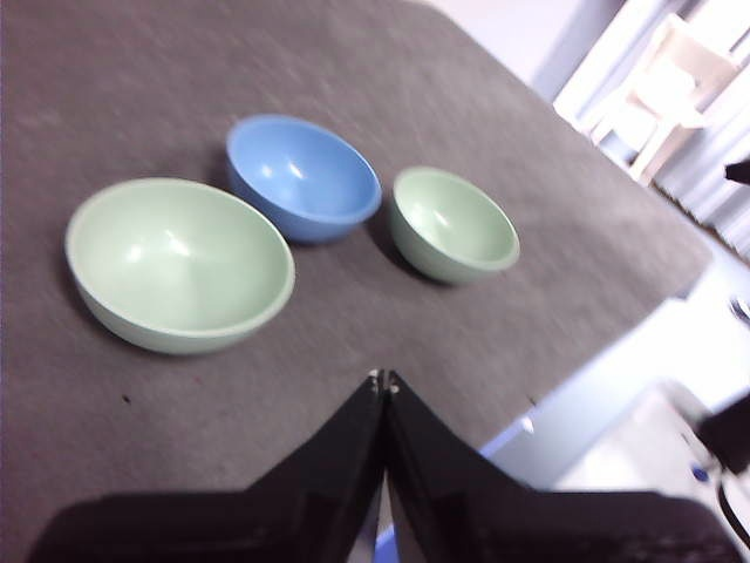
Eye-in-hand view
> How far away from the fingertips is the blue bowl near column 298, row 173? Report lengths in cm.
42.2 centimeters
